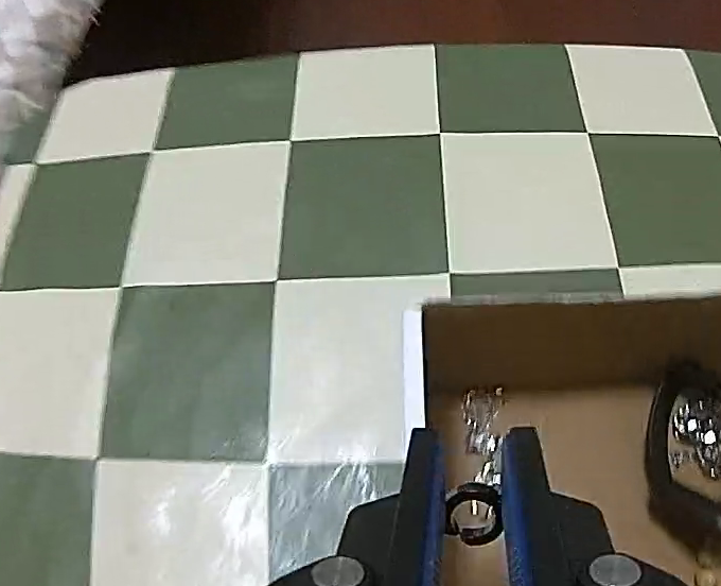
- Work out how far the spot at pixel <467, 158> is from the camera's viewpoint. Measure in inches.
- It's 12.0 in away.
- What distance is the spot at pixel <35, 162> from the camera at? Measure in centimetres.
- Somewhere near 33.0 cm.
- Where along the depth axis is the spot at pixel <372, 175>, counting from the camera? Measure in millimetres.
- It's roughly 304 mm from the lens.
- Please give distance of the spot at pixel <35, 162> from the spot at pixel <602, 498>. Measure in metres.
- About 0.330 m, straight-line.
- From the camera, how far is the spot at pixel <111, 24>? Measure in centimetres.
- It's roughly 107.3 cm from the lens.
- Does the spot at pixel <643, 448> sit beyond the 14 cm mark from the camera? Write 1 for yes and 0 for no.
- 1
